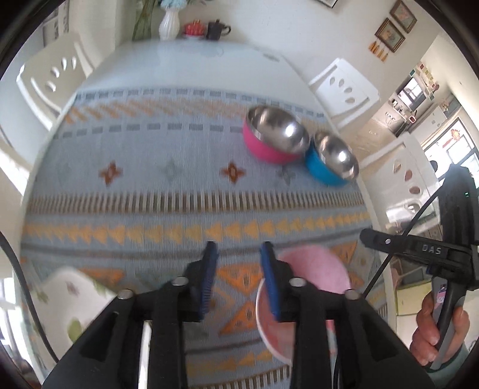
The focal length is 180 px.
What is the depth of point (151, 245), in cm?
21.1
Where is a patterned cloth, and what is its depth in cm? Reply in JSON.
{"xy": [143, 176], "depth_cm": 24.9}
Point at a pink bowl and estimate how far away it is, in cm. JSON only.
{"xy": [265, 153], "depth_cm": 28.0}
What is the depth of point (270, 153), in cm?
27.6
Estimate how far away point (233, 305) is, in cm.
20.7
